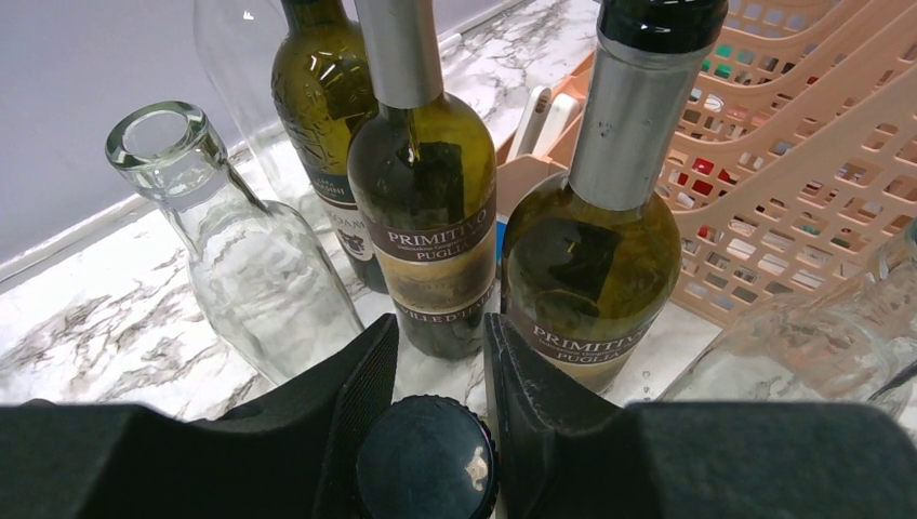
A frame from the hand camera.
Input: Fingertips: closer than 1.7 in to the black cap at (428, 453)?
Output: No
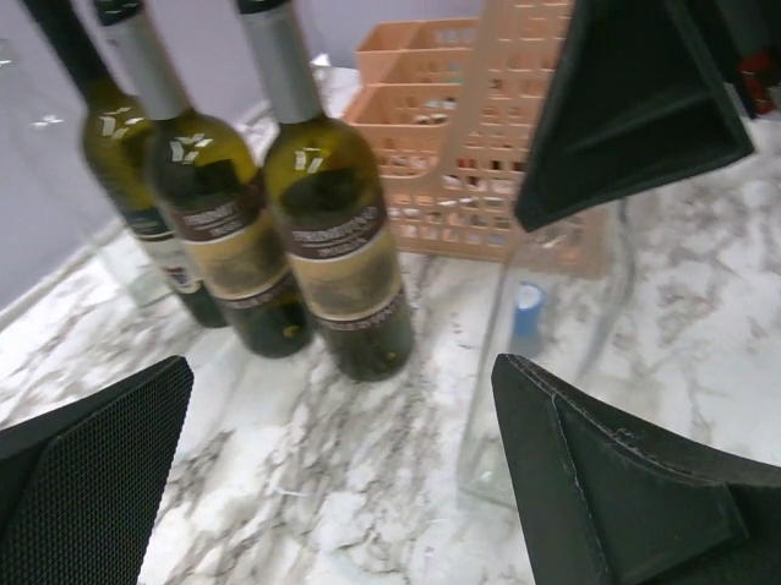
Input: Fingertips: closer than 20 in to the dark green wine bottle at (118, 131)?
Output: Yes
